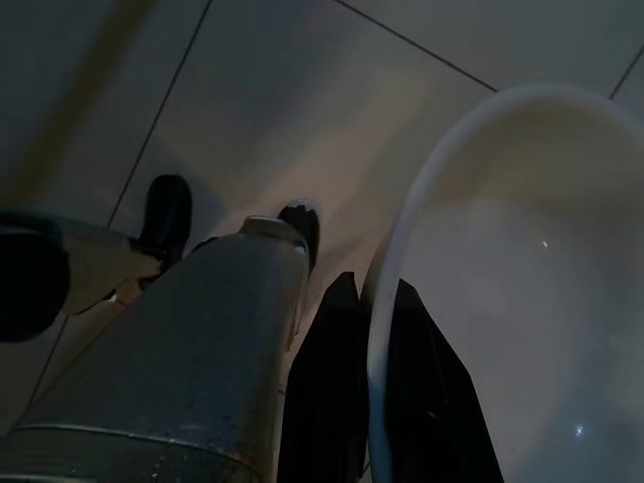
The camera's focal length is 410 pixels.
[request] Compare the depth of the surface at x=458, y=132 and the surface at x=567, y=433; which is closer to the camera?
[reply] The surface at x=458, y=132
[request] Compare the depth of the surface at x=150, y=165 and the surface at x=58, y=222; which is closer to the camera?
[reply] The surface at x=58, y=222
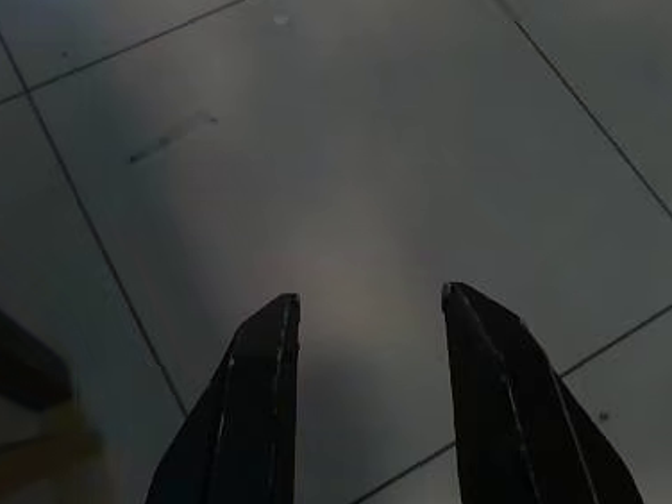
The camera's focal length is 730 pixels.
[request] Compare the depth of the surface at x=268, y=395 and the surface at x=422, y=63; which is closer to the camera?
[reply] The surface at x=268, y=395
